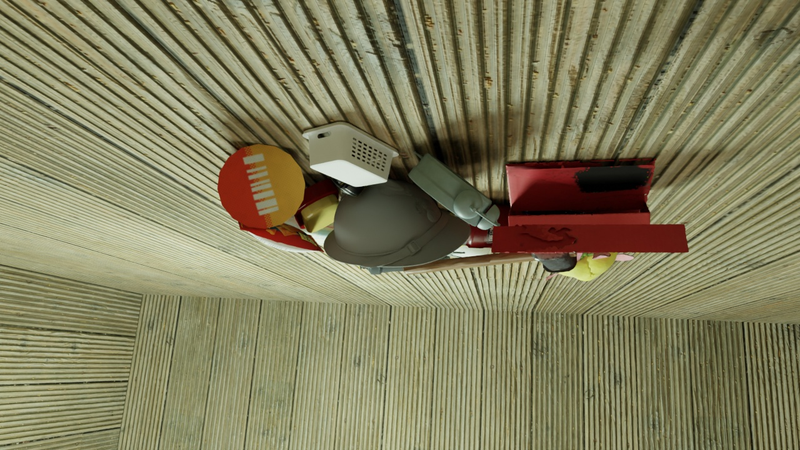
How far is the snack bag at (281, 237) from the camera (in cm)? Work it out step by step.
Opposite edges: (239, 227), (317, 244)
Real span across the line of sight ≈ 14.0 cm
Apparent span = sqrt((317 - 239)^2 + (244 - 227)^2) = 80 px
Focal length ≈ 570 px
Distance from the camera = focal length * real span / apparent span = 570 * 14.0 / 80 = 99.8 cm
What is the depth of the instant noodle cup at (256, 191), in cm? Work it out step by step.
Opposite edges: (217, 186), (305, 186)
Real span across the line of sight ≈ 13.7 cm
Apparent span = 305 - 217 = 88 px
Distance from the camera = focal length * real span / apparent span = 570 * 13.7 / 88 = 88.7 cm
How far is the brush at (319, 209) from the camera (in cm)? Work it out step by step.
Opposite edges: (330, 179), (308, 232)
Real span across the line of sight ≈ 10.4 cm
Apparent span = sqrt((330 - 308)^2 + (232 - 179)^2) = 57 px
Distance from the camera = focal length * real span / apparent span = 570 * 10.4 / 57 = 104.0 cm
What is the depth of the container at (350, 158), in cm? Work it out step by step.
Opposite edges: (302, 133), (389, 172)
Real span across the line of sight ≈ 13.4 cm
Apparent span = sqrt((389 - 302)^2 + (172 - 133)^2) = 95 px
Distance from the camera = focal length * real span / apparent span = 570 * 13.4 / 95 = 80.4 cm
